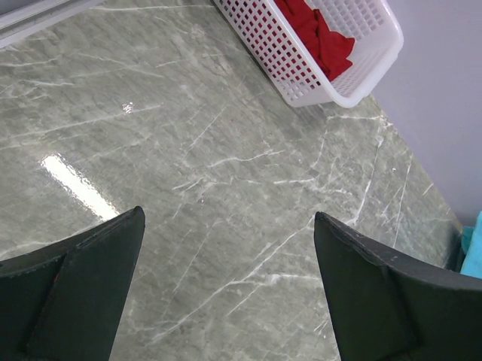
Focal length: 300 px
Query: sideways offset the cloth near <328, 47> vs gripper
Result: 14.8 cm to the right.
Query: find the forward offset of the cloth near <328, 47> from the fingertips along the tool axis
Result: About 40.2 cm.
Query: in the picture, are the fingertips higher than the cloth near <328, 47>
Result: No.
